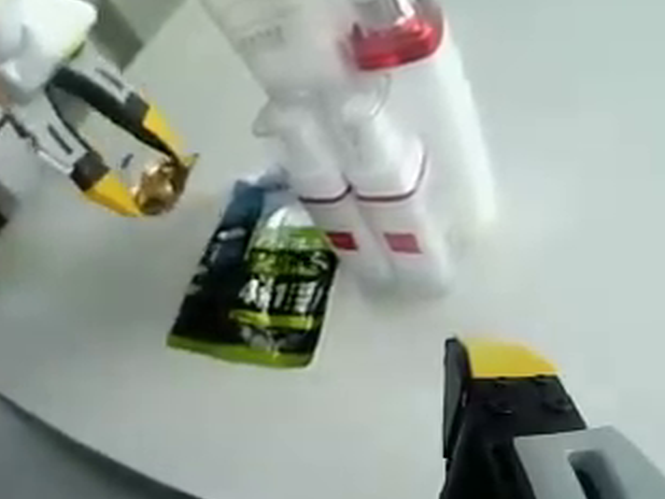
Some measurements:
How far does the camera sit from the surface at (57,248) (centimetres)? 45
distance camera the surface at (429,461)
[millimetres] 189
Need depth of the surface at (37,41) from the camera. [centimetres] 21
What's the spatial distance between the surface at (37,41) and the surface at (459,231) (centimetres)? 27
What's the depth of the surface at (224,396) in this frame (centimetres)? 25
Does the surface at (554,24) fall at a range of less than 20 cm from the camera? no
